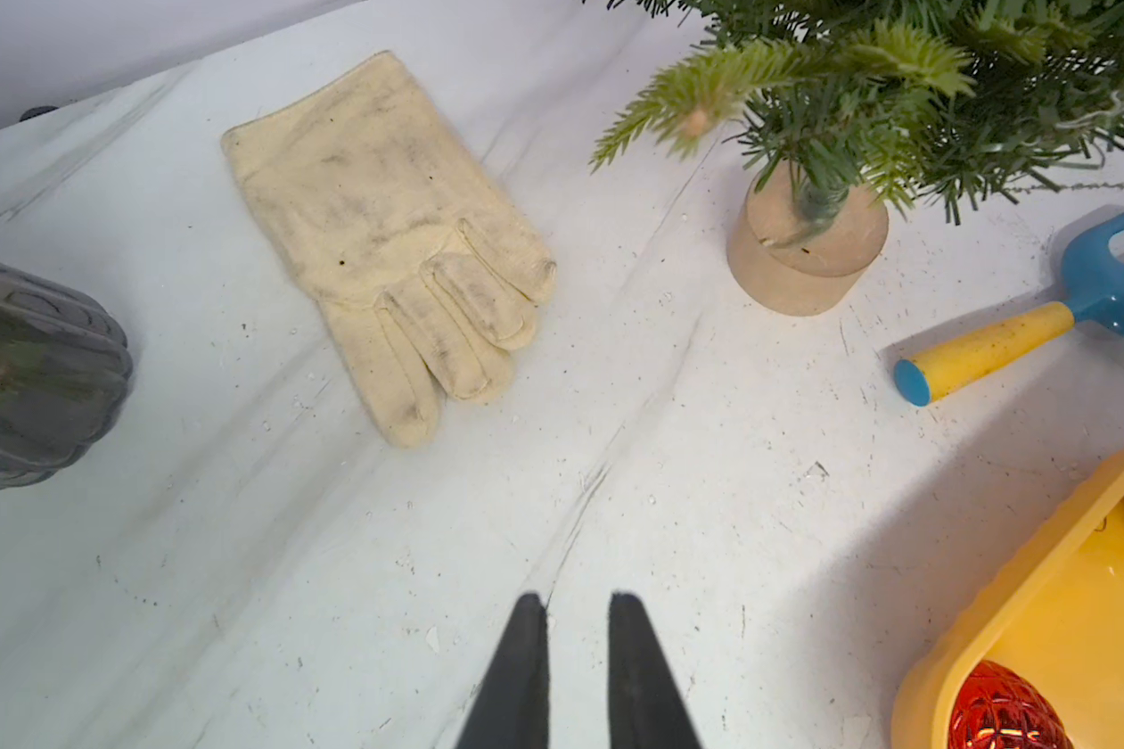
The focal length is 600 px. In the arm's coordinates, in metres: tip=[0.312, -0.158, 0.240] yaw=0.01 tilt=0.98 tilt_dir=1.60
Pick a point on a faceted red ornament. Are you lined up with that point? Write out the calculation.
Faceted red ornament: pixel (1007, 746)
Going straight down, the gripper lands at: (599, 638)
Offset right in the image ≈ 0.164 m
Offset up in the image ≈ -0.037 m
Image right, in the arm's axes = (cos(yaw), sin(yaw)) = (cos(0.01), sin(0.01)) = (1.000, 0.010)
Image up, in the arm's axes = (-sin(yaw), cos(yaw)) = (-0.010, 1.000)
Move = offset right × image right + offset up × image up = 0.164 × (1.000, 0.010) + (-0.037) × (-0.010, 1.000) = (0.164, -0.035) m
New position = tip + move = (0.312, -0.158) + (0.164, -0.035) = (0.476, -0.193) m
Length of the move = √(0.164² + (-0.035)²) = 0.168 m
Lined up (within 0.02 m)? 0.168 ≥ 0.02, so no
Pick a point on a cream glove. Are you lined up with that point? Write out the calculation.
Cream glove: pixel (414, 252)
Going straight down, the gripper lands at: (599, 638)
Offset right in the image ≈ -0.112 m
Offset up in the image ≈ 0.195 m
Image right, in the arm's axes = (cos(yaw), sin(yaw)) = (cos(0.01), sin(0.01)) = (1.000, 0.010)
Image up, in the arm's axes = (-sin(yaw), cos(yaw)) = (-0.010, 1.000)
Move = offset right × image right + offset up × image up = -0.112 × (1.000, 0.010) + 0.195 × (-0.010, 1.000) = (-0.114, 0.194) m
New position = tip + move = (0.312, -0.158) + (-0.114, 0.194) = (0.198, 0.036) m
Length of the move = √((-0.114)² + 0.194²) = 0.225 m
Lined up (within 0.02 m)? 0.225 ≥ 0.02, so no
